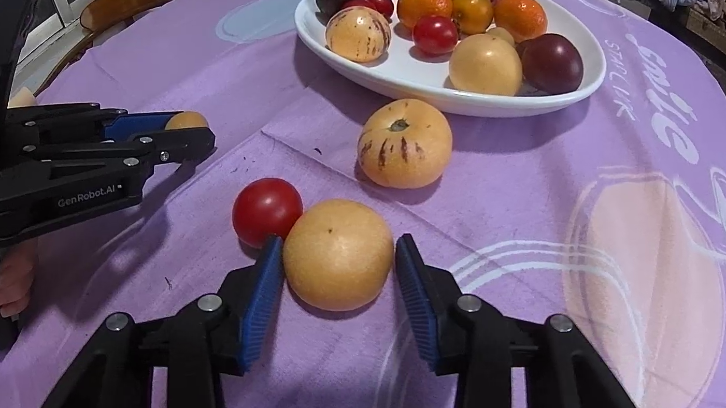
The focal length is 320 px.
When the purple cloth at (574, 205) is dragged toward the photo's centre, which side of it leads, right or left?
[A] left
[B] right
[A]

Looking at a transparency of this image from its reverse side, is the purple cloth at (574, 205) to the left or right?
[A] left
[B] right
[A]

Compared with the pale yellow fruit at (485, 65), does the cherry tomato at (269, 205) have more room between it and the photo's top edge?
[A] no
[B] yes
[B]

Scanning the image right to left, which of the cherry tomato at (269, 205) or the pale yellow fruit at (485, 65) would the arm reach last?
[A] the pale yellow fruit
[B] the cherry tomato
[B]

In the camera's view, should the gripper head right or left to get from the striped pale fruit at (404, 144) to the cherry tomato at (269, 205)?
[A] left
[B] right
[A]

